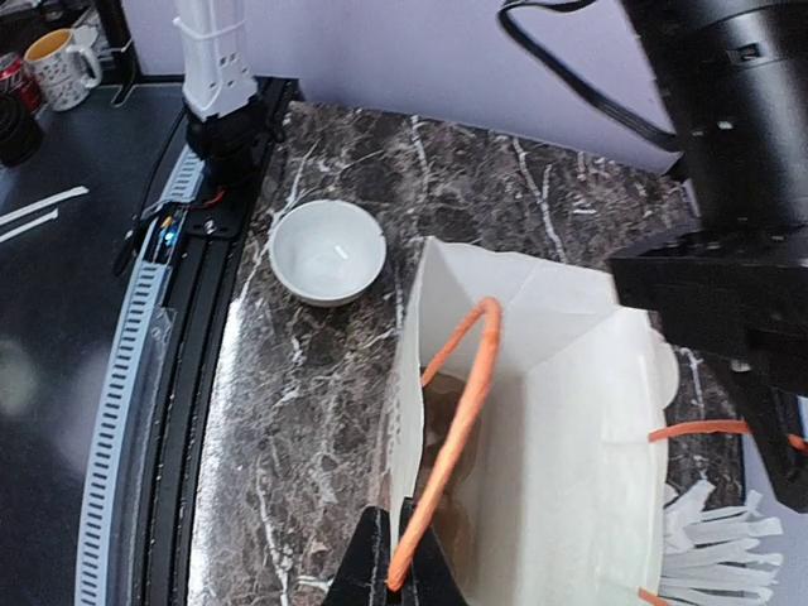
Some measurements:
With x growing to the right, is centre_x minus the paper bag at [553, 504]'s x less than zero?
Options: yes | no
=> yes
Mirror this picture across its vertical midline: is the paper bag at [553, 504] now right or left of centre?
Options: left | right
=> left
